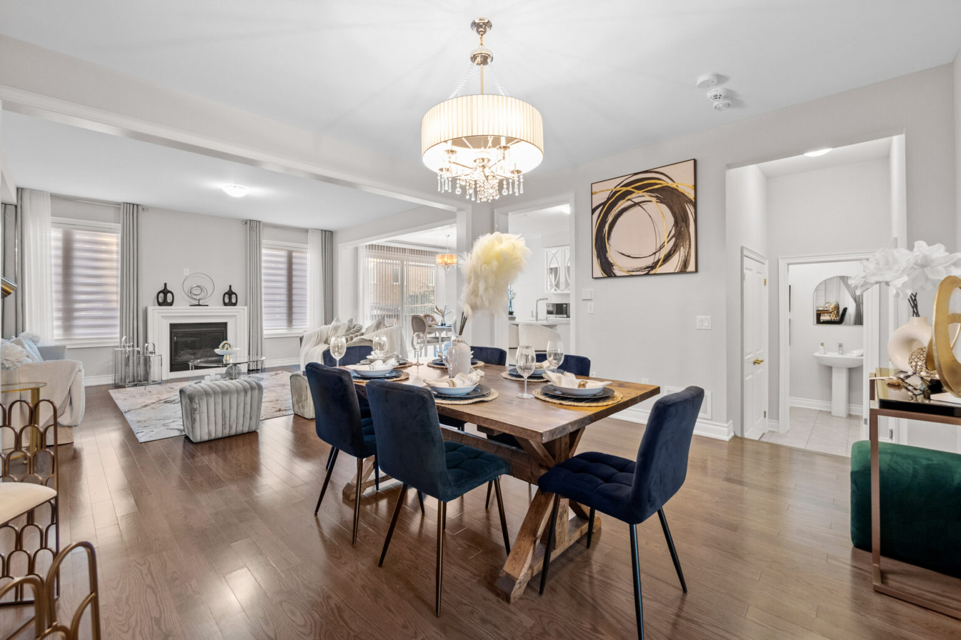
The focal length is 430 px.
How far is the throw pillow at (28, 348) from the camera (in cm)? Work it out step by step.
Opposite edges: (17, 337), (41, 361)
Physical size ≈ 32.1 cm
Size in pixels = √((41 - 17)² + (361 - 337)²) = 34 px
Distance from the camera = focal length · physical size / size in pixels = 430 · 32.1 / 34 = 406.0 cm
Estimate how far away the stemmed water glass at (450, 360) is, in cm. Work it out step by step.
Opposite edges: (448, 341), (452, 377)
Physical size ≈ 18.8 cm
Size in pixels = √((452 - 448)² + (377 - 341)²) = 36 px
Distance from the camera = focal length · physical size / size in pixels = 430 · 18.8 / 36 = 224.6 cm
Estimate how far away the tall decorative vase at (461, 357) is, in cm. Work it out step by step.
Opposite edges: (459, 335), (459, 373)
Physical size ≈ 19.5 cm
Size in pixels = 373 - 335 = 38 px
Distance from the camera = focal length · physical size / size in pixels = 430 · 19.5 / 38 = 220.7 cm
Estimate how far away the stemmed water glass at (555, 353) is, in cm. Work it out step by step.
Opposite edges: (553, 340), (553, 370)
Physical size ≈ 14.1 cm
Size in pixels = 370 - 340 = 30 px
Distance from the camera = focal length · physical size / size in pixels = 430 · 14.1 / 30 = 202.1 cm
